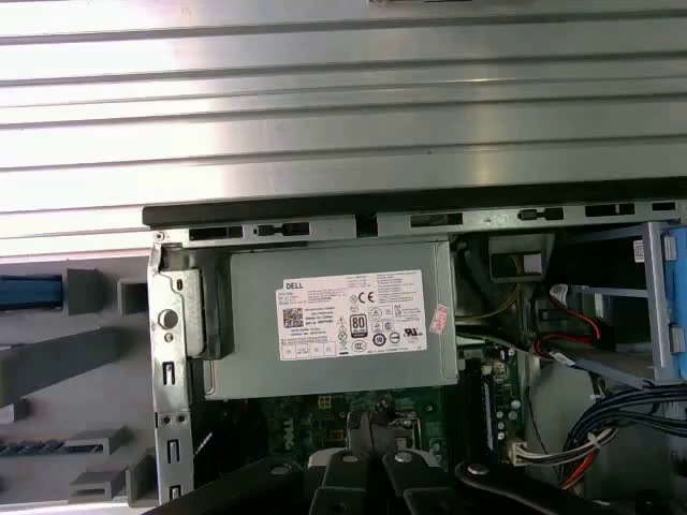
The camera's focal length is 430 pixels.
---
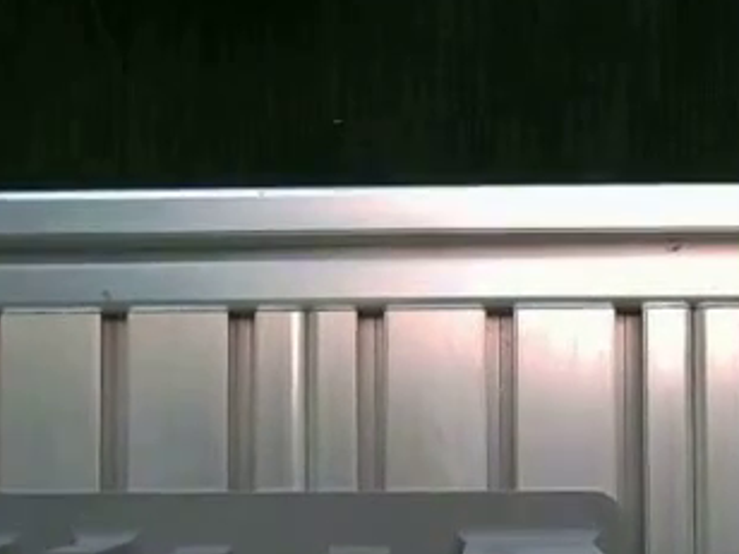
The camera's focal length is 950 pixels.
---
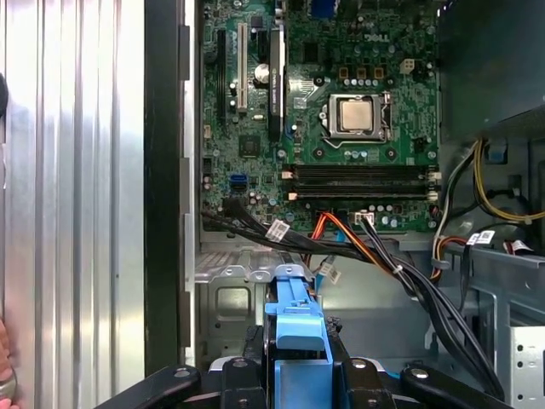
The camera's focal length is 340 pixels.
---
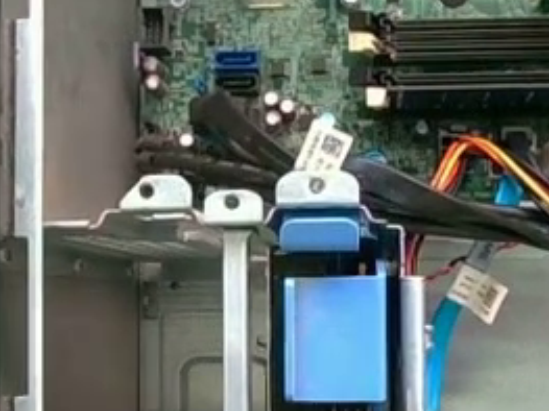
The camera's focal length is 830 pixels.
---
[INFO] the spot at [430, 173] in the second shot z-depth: 1.123m.
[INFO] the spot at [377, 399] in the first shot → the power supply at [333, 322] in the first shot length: 0.167m.
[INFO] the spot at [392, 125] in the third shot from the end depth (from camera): 1.136m.
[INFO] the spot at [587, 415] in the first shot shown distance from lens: 0.317m.
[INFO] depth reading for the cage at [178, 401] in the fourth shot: 0.325m.
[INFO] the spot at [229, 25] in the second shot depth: 1.179m.
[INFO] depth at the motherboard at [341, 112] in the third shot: 0.346m.
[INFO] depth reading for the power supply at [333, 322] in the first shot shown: 0.222m.
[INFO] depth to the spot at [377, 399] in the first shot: 0.361m.
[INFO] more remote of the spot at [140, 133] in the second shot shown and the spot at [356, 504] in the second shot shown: The spot at [140, 133] in the second shot shown.
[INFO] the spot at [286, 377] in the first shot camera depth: 0.221m.
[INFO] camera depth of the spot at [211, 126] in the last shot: 0.274m.
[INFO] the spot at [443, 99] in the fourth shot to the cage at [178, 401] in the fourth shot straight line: 0.154m.
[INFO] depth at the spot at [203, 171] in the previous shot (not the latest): 0.339m.
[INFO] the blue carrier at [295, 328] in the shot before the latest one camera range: 0.120m.
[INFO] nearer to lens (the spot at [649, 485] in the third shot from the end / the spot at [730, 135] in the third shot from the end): The spot at [649, 485] in the third shot from the end.
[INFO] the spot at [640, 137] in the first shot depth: 0.389m.
